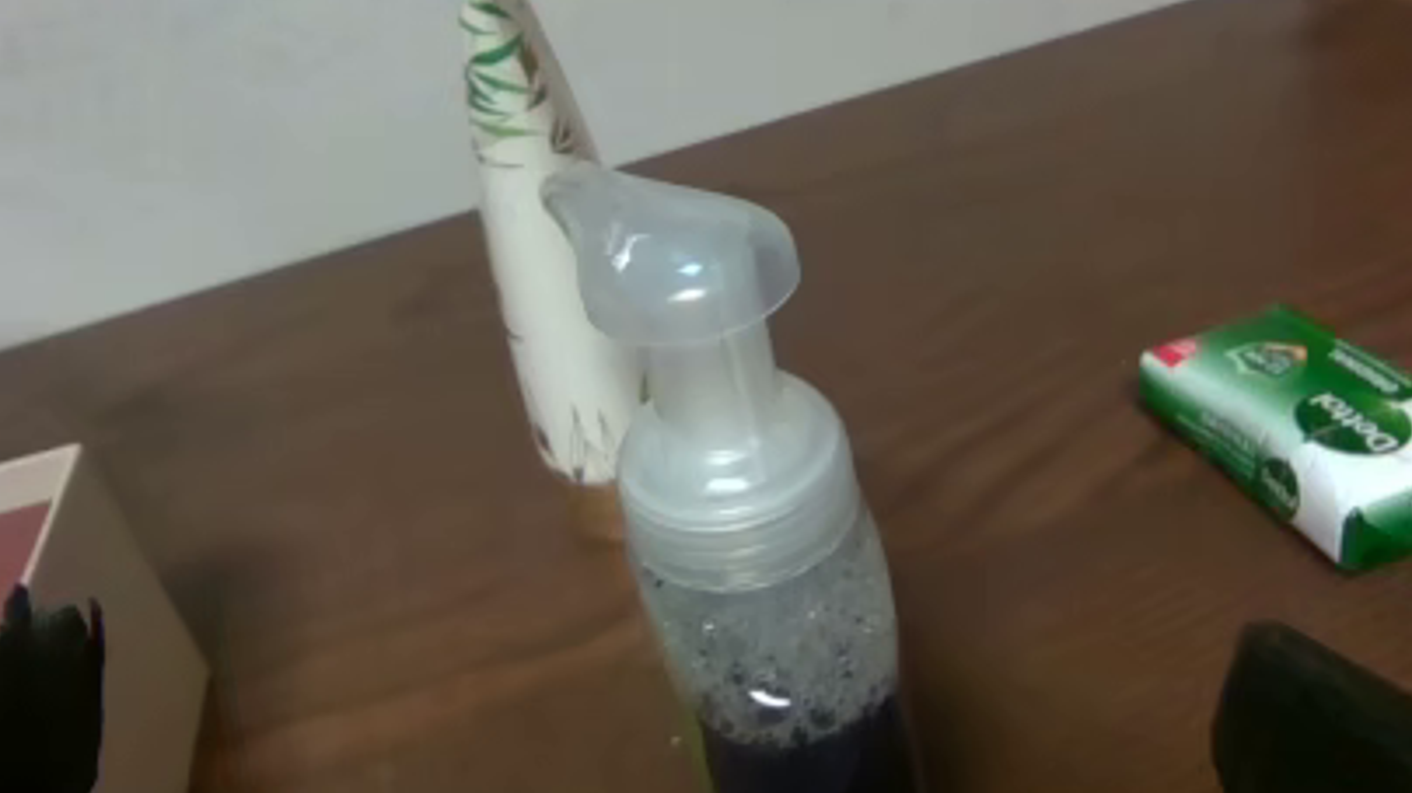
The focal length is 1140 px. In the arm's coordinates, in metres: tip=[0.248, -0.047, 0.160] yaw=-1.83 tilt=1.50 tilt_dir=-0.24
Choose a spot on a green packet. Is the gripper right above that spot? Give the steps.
Green packet: at (1357, 452)
Where the gripper would land: below the image
Error right in the image ~ 0.154 m
Error up in the image ~ 0.177 m
Image right, in the arm's axes = (cos(yaw), sin(yaw)) = (cos(-1.83), sin(-1.83)) = (-0.256, -0.967)
Image up, in the arm's axes = (-sin(yaw), cos(yaw)) = (0.967, -0.256)
Move = error right * image right + error up * image up = 0.154 * (-0.256, -0.967) + 0.177 * (0.967, -0.256) = (0.132, -0.194) m
Goal = tip + move = (0.248, -0.047) + (0.132, -0.194) = (0.380, -0.241) m
Distance to move = sqrt(0.132**2 + (-0.194)**2) = 0.235 m
Lined up (within 0.02 m)? 0.235 >= 0.02, so no
